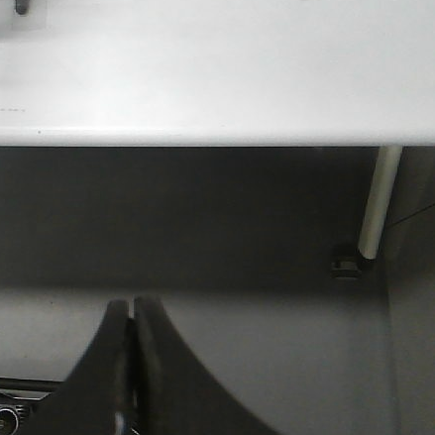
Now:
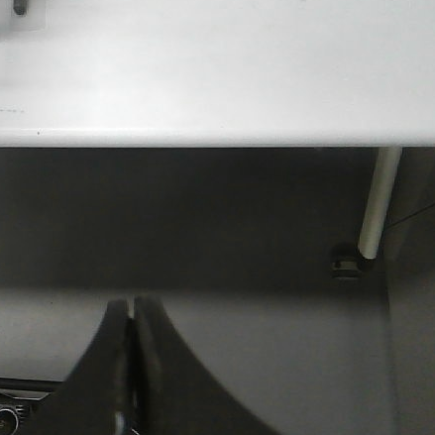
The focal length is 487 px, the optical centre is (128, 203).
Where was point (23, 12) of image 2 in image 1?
[24, 12]
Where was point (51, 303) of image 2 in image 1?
[51, 303]
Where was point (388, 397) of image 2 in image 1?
[388, 398]
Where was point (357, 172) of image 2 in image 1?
[357, 173]
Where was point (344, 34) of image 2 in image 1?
[344, 34]
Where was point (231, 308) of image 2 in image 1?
[231, 308]
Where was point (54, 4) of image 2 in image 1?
[55, 4]
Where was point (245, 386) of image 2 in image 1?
[245, 387]
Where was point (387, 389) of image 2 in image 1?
[387, 390]
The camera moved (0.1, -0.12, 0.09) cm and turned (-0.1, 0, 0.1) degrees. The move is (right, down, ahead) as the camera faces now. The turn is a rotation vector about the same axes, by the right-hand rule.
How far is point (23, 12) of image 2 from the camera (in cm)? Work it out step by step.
Same point in image 1: (24, 12)
Lens distortion: small
Corrected for the turn = (24, 12) rotated by (0.1, 0, -0.1) degrees = (24, 11)
Shift in x = 24 - 23 = 1 px, too small to triangulate
Estimated depth: about 43.2 cm
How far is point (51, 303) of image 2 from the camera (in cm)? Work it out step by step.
Same point in image 1: (51, 303)
Lens distortion: small
Corrected for the turn = (51, 303) rotated by (0.1, 0, -0.1) degrees = (51, 302)
Shift in y = 302 - 303 = -1 px, too small to triangulate
Estimated depth: about 114.7 cm
